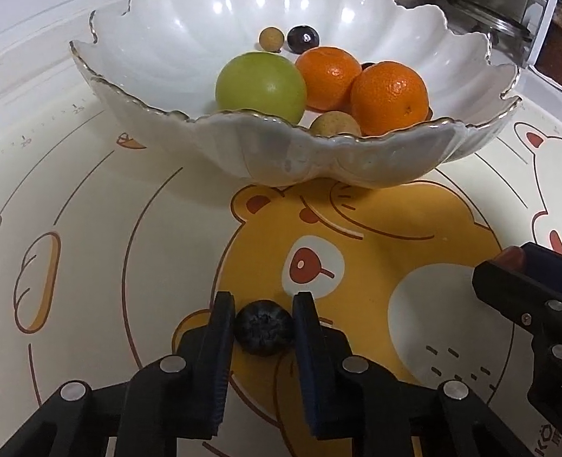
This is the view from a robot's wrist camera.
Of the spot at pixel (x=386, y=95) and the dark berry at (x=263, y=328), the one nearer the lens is the dark berry at (x=263, y=328).
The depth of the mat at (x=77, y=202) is 15.8 cm.
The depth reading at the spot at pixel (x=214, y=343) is 8.7 cm.
